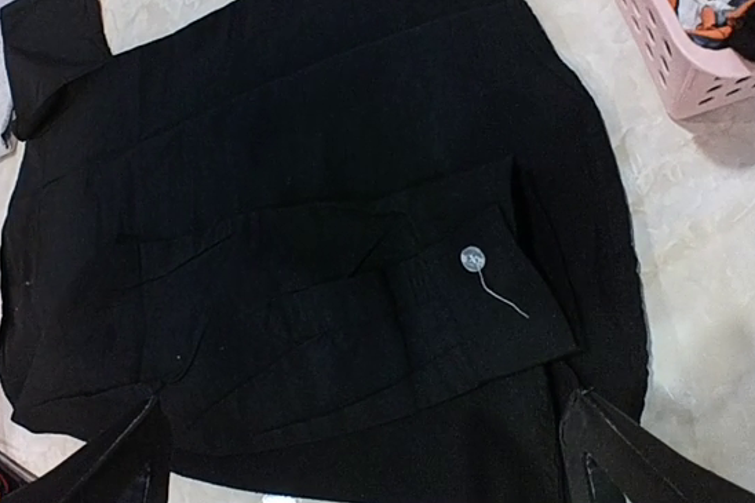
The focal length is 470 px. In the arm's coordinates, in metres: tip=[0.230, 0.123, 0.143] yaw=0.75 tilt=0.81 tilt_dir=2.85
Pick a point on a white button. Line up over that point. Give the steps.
White button: pixel (471, 255)
Spot straight below the gripper: (490, 362)
Error right in the picture ≈ -0.005 m
Error up in the picture ≈ 0.048 m
Picture right, in the arm's axes = (cos(yaw), sin(yaw)) = (cos(0.75), sin(0.75)) = (0.732, 0.682)
Picture up, in the arm's axes = (-sin(yaw), cos(yaw)) = (-0.682, 0.732)
Move = error right · picture right + error up · picture up = -0.005 · (0.732, 0.682) + 0.048 · (-0.682, 0.732) = (-0.036, 0.032) m
Target = tip + move = (0.230, 0.123) + (-0.036, 0.032) = (0.194, 0.155) m
Distance to move = √((-0.036)² + 0.032²) = 0.048 m
Lined up already (within 0.02 m)? 0.048 ≥ 0.02, so no
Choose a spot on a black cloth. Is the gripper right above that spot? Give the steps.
Black cloth: pixel (254, 193)
Spot straight below the gripper: (490, 362)
Error right in the picture ≈ -0.144 m
Error up in the picture ≈ 0.097 m
Picture right, in the arm's axes = (cos(yaw), sin(yaw)) = (cos(0.75), sin(0.75)) = (0.732, 0.682)
Picture up, in the arm's axes = (-sin(yaw), cos(yaw)) = (-0.682, 0.732)
Move = error right · picture right + error up · picture up = -0.144 · (0.732, 0.682) + 0.097 · (-0.682, 0.732) = (-0.172, -0.027) m
Target = tip + move = (0.230, 0.123) + (-0.172, -0.027) = (0.058, 0.096) m
Distance to move = √((-0.172)² + (-0.027)²) = 0.174 m
Lined up (within 0.02 m)? 0.174 ≥ 0.02, so no
